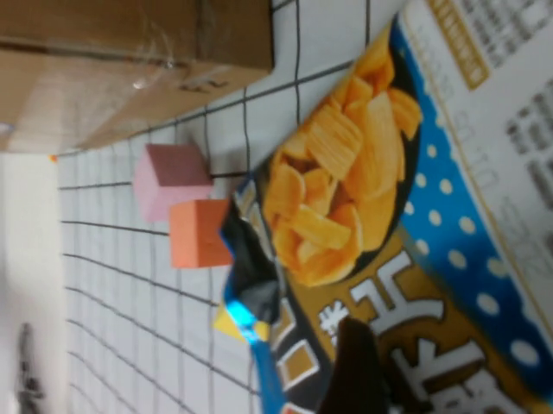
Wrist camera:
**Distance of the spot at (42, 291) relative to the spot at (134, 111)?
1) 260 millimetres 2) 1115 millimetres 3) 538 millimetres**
3

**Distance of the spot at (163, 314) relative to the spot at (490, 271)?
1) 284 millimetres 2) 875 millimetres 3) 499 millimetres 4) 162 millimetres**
1

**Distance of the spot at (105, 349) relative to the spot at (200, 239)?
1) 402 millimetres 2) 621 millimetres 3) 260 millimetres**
3

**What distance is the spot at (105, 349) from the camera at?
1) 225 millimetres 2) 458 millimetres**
2

